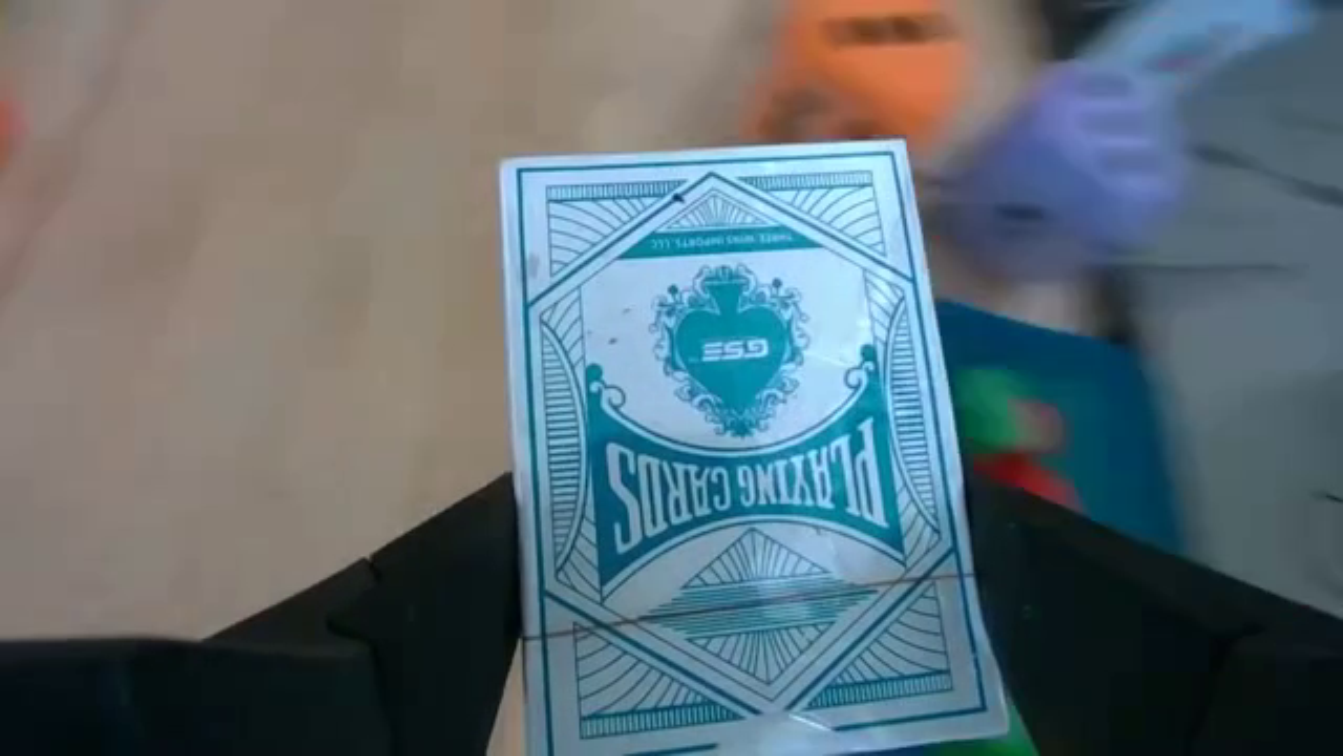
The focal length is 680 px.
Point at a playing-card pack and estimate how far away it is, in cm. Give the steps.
Position in the image: (739, 454)
Opposite edges: (514, 465), (954, 442)
Size in the image = sqrt((954 - 514)^2 + (465 - 442)^2) = 441 px
Real size: about 6.3 cm
Depth = focal length * real size / size in the image = 680 * 6.3 / 441 = 9.7 cm
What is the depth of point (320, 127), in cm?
28.1
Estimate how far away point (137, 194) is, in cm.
24.9
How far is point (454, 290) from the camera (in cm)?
27.4
